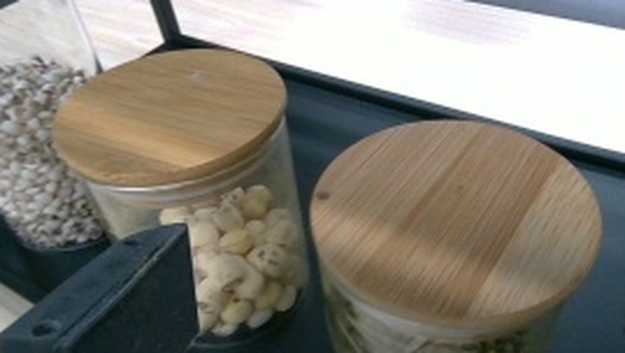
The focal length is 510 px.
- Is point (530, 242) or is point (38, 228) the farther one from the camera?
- Point (38, 228).
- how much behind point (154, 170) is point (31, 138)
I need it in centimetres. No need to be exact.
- About 6 centimeters.
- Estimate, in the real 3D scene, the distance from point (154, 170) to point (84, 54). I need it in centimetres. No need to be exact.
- About 9 centimeters.
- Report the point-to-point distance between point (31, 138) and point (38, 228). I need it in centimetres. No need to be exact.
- About 5 centimeters.
